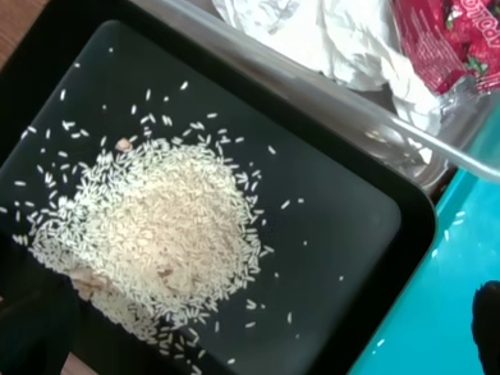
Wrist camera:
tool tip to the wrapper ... 18 centimetres
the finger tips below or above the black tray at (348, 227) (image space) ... below
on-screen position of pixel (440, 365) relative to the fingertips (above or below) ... below
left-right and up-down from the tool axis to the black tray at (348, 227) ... right: 5 centimetres, down: 9 centimetres
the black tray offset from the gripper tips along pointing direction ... 15 centimetres
